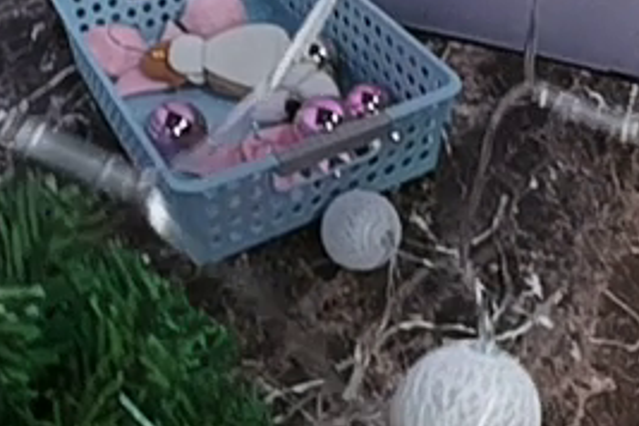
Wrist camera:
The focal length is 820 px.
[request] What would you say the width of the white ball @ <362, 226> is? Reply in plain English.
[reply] roughly 49 mm
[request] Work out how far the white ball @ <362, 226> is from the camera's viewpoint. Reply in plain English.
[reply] It's about 502 mm away.
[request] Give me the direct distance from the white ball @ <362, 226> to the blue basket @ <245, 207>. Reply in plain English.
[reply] approx 74 mm
